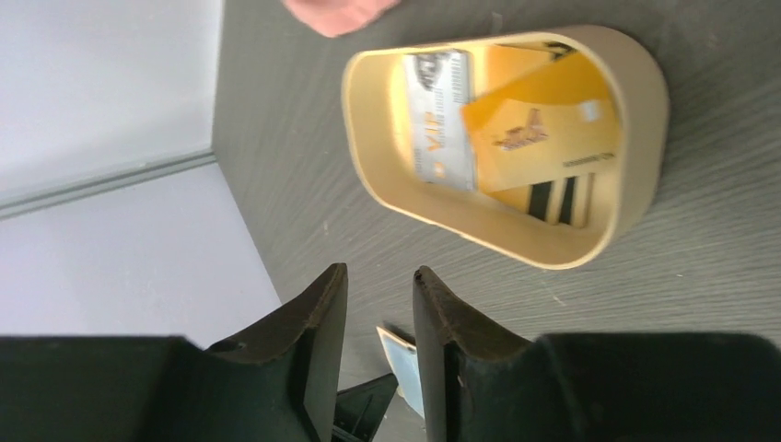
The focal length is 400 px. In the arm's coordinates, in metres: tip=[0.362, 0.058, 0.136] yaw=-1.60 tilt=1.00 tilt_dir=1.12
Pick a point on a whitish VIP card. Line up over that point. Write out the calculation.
Whitish VIP card: pixel (435, 69)
Going straight down, the gripper lands at: (557, 198)
Offset right in the picture ≈ -0.095 m
Offset up in the picture ≈ 0.051 m
Picture right, in the arm's axes = (cos(yaw), sin(yaw)) = (cos(-1.60), sin(-1.60)) = (-0.029, -1.000)
Picture up, in the arm's axes = (-sin(yaw), cos(yaw)) = (1.000, -0.029)
Move = offset right · picture right + offset up · picture up = -0.095 · (-0.029, -1.000) + 0.051 · (1.000, -0.029) = (0.054, 0.094) m
Goal = tip + move = (0.362, 0.058) + (0.054, 0.094) = (0.416, 0.152) m
Distance to move = √(0.054² + 0.094²) = 0.108 m
Lined up already (within 0.02 m)? 0.108 ≥ 0.02, so no
